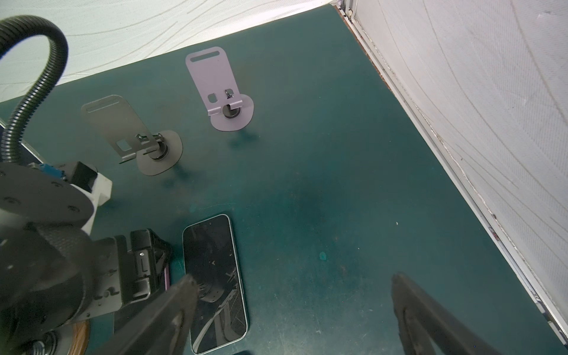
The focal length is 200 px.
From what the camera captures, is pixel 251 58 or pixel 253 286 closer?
pixel 253 286

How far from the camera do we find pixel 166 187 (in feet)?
1.085

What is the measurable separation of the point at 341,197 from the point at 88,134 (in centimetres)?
49.4

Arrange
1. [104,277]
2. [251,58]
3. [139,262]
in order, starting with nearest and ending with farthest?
[104,277], [139,262], [251,58]

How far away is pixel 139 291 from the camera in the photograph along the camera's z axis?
0.660 ft

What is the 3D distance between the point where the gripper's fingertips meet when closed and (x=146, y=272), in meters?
0.196

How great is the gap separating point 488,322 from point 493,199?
16.6cm

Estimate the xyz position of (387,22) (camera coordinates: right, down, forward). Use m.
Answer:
(0.200, -0.296, 0.424)

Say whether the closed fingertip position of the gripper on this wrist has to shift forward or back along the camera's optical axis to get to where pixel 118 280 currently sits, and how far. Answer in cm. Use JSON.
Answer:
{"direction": "forward", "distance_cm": 9.0}

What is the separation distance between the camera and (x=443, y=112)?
352 millimetres

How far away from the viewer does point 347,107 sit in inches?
14.24

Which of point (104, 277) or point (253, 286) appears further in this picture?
point (253, 286)

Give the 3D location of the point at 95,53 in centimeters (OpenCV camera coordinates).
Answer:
(-44.6, -25.0, 45.0)

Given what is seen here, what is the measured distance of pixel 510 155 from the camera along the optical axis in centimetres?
26.3

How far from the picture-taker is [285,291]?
0.256 metres

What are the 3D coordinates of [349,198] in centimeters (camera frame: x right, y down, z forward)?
(8.4, 3.7, 29.6)

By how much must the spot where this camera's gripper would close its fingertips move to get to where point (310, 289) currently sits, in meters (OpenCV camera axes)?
(0.023, 0.090, 0.160)

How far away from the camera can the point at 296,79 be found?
15.78 inches

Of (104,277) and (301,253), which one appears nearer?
(104,277)

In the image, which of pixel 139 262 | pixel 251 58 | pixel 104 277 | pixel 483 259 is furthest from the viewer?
pixel 251 58

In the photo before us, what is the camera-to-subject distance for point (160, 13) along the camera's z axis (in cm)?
42.8

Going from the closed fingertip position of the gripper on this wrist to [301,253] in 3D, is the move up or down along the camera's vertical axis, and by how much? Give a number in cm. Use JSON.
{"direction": "down", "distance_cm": 5.4}

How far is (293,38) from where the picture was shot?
45.1 cm

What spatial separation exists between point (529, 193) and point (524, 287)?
108mm

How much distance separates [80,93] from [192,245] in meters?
0.448

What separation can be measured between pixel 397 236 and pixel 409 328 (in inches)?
8.34

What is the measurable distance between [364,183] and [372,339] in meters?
0.181
